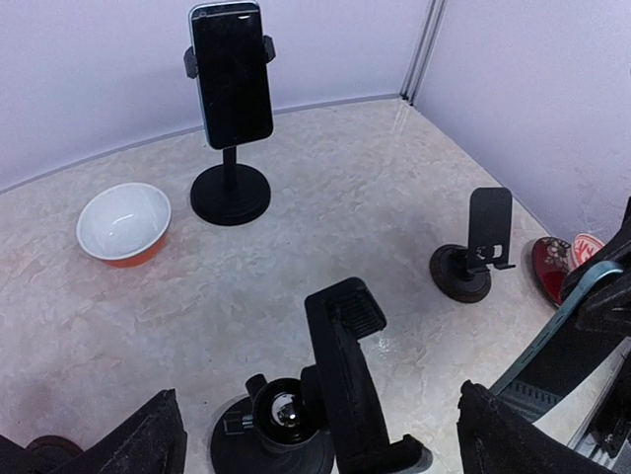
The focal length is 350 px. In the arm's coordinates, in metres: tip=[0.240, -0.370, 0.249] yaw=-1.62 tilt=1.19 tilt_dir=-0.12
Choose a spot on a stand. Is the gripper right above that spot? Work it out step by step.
Stand: pixel (458, 271)
Where the gripper would land: (310, 422)
Offset right in the picture ≈ 0.227 m
Offset up in the picture ≈ 0.226 m
Picture right, in the arm's axes = (cos(yaw), sin(yaw)) = (cos(-1.62), sin(-1.62)) = (-0.049, -0.999)
Picture up, in the arm's axes = (-sin(yaw), cos(yaw)) = (0.999, -0.049)
Move = offset right * picture right + offset up * picture up = 0.227 * (-0.049, -0.999) + 0.226 * (0.999, -0.049) = (0.215, -0.238) m
Target = tip + move = (0.240, -0.370) + (0.215, -0.238) = (0.455, -0.608) m
Distance to move = sqrt(0.215^2 + (-0.238)^2) = 0.321 m
Lined up (within 0.02 m)? 0.321 >= 0.02, so no
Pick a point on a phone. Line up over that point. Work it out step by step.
Phone: pixel (227, 29)
Where the gripper would land: (310, 422)
Offset right in the picture ≈ -0.084 m
Offset up in the picture ≈ 0.304 m
Picture right, in the arm's axes = (cos(yaw), sin(yaw)) = (cos(-1.62), sin(-1.62)) = (-0.049, -0.999)
Picture up, in the arm's axes = (-sin(yaw), cos(yaw)) = (0.999, -0.049)
Move = offset right * picture right + offset up * picture up = -0.084 * (-0.049, -0.999) + 0.304 * (0.999, -0.049) = (0.308, 0.069) m
Target = tip + move = (0.240, -0.370) + (0.308, 0.069) = (0.548, -0.301) m
Distance to move = sqrt(0.308^2 + 0.069^2) = 0.316 m
Lined up to begin with (within 0.02 m)? 0.316 >= 0.02, so no
